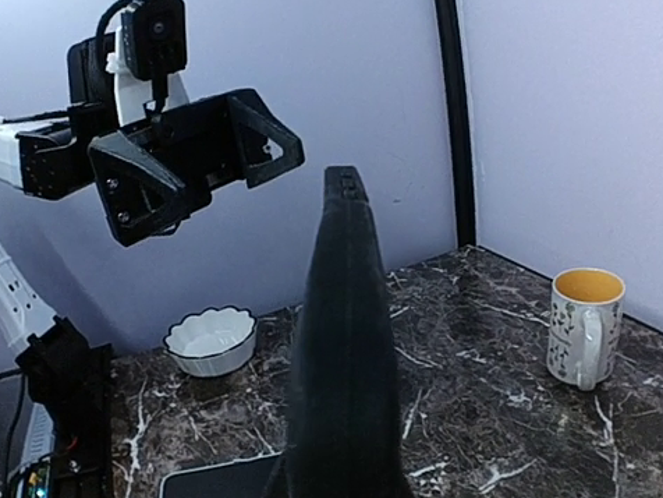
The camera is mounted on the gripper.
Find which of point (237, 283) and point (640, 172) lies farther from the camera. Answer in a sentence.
Comparing point (237, 283) with point (640, 172), the object at greater depth is point (237, 283).
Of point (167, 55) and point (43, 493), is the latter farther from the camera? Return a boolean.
True
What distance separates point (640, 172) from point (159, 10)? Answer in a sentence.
In the real scene, point (640, 172) and point (159, 10) are separated by 613 mm, point to point.
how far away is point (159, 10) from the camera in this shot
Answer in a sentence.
The distance from the camera to point (159, 10) is 241 mm.
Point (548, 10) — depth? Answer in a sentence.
From the lens, point (548, 10) is about 611 mm away.
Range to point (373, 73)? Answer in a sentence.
Along the camera's viewing axis, point (373, 73) is 804 mm out.
